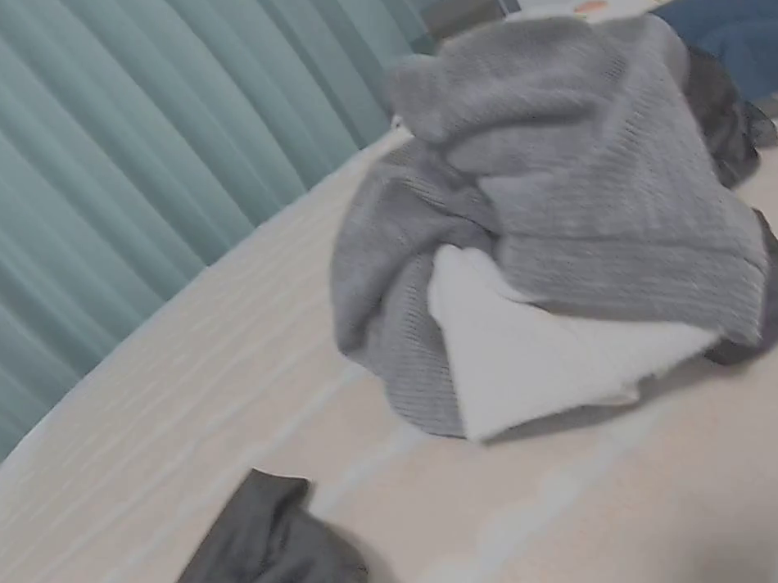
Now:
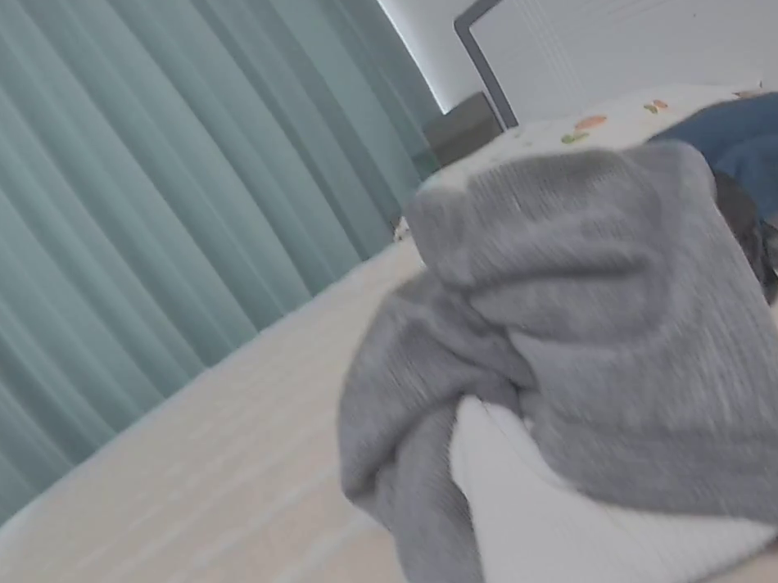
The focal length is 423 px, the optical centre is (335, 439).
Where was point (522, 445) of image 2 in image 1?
[489, 275]
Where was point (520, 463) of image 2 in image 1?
[485, 288]
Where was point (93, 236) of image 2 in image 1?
[83, 147]
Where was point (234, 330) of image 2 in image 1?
[233, 230]
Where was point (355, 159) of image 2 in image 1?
[350, 49]
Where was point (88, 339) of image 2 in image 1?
[86, 252]
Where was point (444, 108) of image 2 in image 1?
out of view
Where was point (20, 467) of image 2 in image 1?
[32, 388]
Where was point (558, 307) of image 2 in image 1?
[516, 150]
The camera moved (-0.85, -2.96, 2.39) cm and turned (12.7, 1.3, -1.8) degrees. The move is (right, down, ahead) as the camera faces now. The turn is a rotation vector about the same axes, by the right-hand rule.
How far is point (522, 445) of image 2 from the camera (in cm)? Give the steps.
Match in image 1: (489, 275)
Lens distortion: too large to triangulate
Depth ≈ 14.2 cm
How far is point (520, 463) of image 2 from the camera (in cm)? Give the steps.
Match in image 1: (485, 288)
Lens distortion: too large to triangulate
Depth ≈ 14.0 cm
